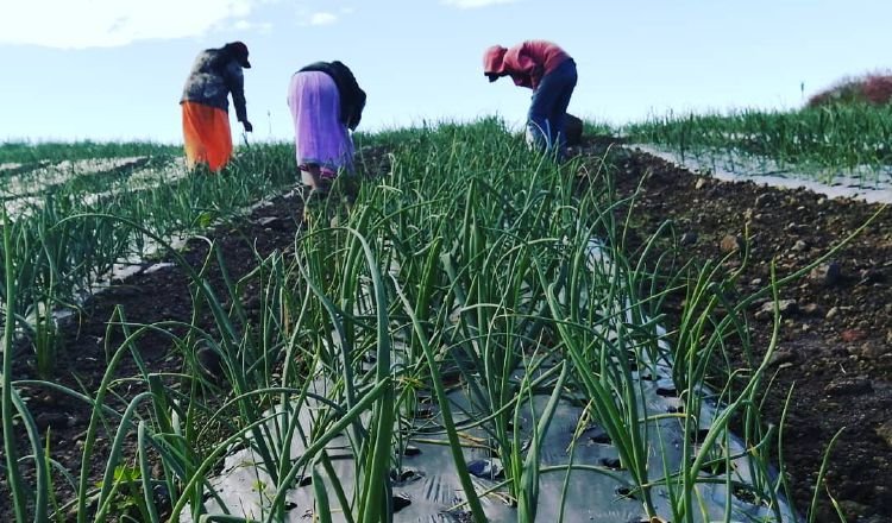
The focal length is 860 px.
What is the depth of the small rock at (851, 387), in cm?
189.8
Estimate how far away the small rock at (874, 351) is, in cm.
213.4
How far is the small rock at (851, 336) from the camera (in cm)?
229.3
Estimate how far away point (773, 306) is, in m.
2.549
